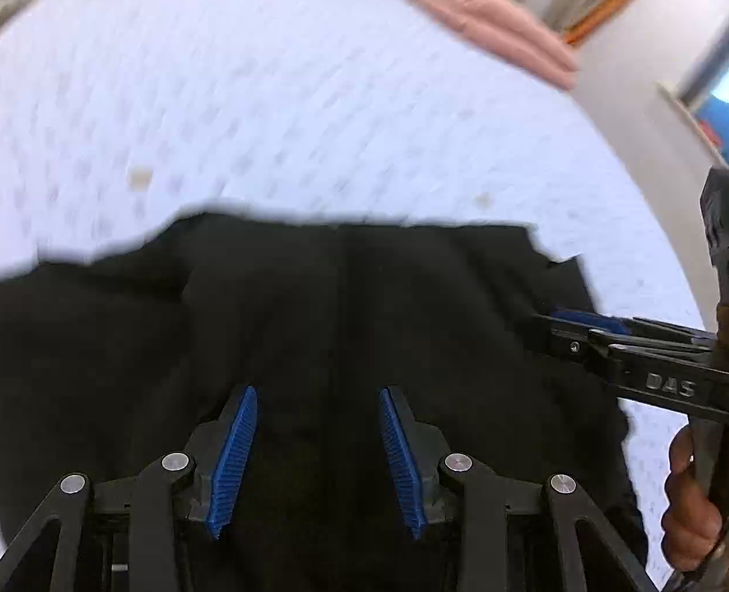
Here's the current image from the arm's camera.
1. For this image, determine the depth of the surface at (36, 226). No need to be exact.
7 inches.
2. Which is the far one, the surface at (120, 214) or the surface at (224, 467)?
The surface at (120, 214).
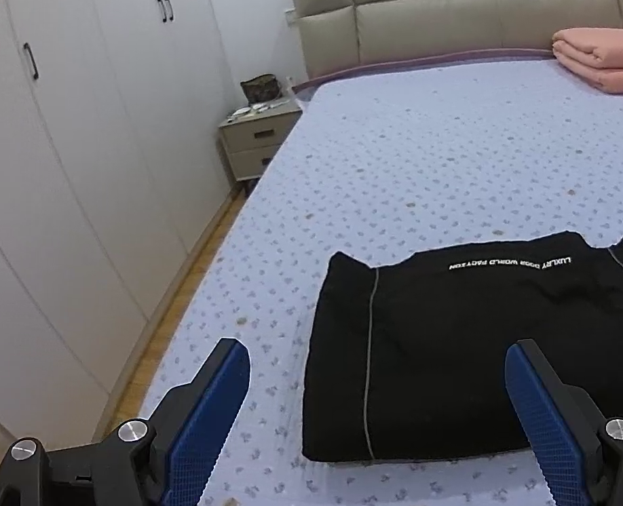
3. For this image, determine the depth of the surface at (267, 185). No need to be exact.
44 inches.
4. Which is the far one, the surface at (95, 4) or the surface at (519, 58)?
The surface at (519, 58).
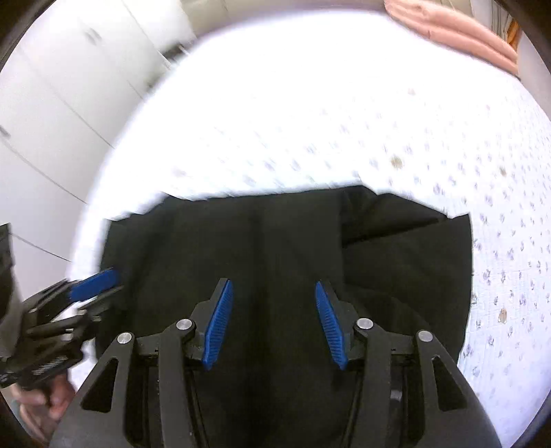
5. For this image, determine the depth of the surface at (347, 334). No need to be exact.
3 inches.
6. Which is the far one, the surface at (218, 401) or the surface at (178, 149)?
The surface at (178, 149).
